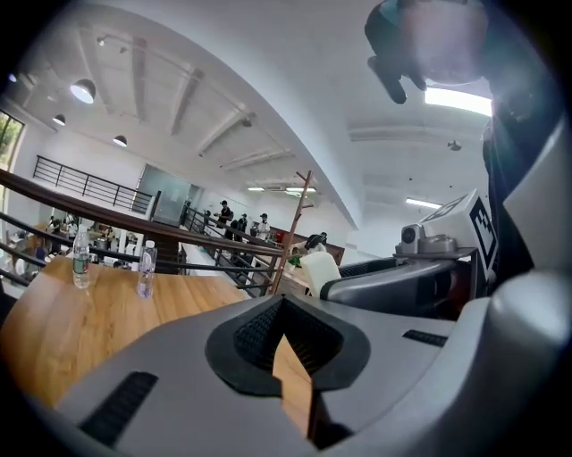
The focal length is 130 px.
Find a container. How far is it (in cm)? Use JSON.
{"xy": [320, 267], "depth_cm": 9.4}
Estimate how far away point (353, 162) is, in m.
2.46
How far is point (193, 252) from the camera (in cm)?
284.3
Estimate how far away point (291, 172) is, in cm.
418.6
